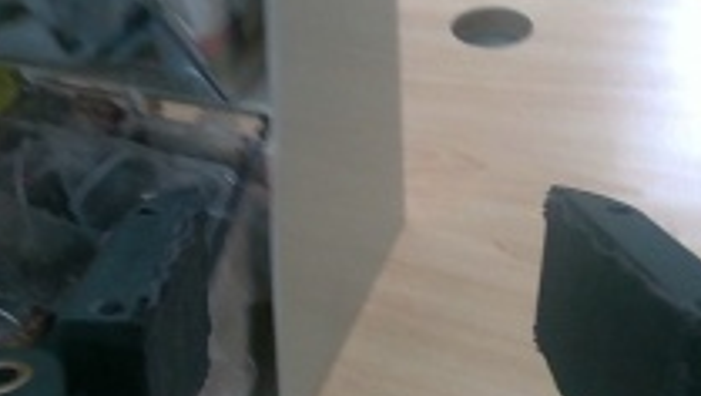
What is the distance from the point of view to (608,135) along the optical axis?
1.229ft

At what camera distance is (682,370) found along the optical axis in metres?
0.069

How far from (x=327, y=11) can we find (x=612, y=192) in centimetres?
18.9

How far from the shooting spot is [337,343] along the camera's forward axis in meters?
0.287

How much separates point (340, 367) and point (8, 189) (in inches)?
5.54

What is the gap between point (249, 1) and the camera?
0.184 m

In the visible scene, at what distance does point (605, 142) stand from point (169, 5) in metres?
0.264

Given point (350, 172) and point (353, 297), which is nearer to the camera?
point (350, 172)

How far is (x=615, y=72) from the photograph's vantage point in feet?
1.360

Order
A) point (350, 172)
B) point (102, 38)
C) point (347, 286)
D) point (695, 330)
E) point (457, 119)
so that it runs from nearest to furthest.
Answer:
point (695, 330)
point (102, 38)
point (350, 172)
point (347, 286)
point (457, 119)

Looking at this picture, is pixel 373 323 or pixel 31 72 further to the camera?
pixel 373 323

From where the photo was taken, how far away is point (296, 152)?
0.213 m

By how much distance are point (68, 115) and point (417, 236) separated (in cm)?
15.8

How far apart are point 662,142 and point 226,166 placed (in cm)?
24.4

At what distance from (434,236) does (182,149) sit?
0.442 feet

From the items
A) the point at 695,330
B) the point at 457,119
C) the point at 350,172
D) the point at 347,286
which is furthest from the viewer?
the point at 457,119

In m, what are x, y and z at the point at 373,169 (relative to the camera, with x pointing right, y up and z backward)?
(0.009, 0.011, -0.284)

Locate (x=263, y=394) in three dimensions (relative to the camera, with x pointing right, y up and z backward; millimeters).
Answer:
(-30, -67, -249)

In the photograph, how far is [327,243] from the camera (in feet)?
0.835

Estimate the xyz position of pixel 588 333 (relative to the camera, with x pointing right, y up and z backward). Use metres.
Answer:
(0.028, -0.016, -0.086)

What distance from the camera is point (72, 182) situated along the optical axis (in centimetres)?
25.3

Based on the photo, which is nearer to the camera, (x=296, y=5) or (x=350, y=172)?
(x=296, y=5)

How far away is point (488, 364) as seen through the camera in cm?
28.1
